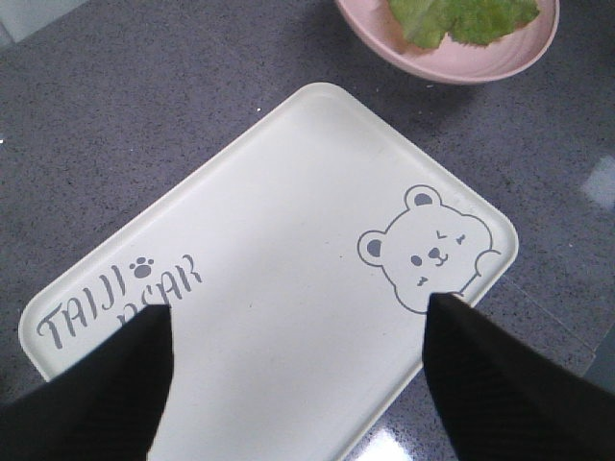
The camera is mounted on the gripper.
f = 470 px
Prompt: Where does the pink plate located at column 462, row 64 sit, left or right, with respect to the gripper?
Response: Right for the pink plate located at column 462, row 64.

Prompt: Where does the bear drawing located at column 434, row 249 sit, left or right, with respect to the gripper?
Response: Right for the bear drawing located at column 434, row 249.

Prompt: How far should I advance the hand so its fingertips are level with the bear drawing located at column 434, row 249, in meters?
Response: That'd be 0.289 meters.

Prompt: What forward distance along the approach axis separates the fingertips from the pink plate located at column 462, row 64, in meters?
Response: Close to 0.388 meters.

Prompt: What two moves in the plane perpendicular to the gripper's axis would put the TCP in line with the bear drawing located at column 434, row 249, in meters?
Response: Shift 0.132 meters right and 0.121 meters down.

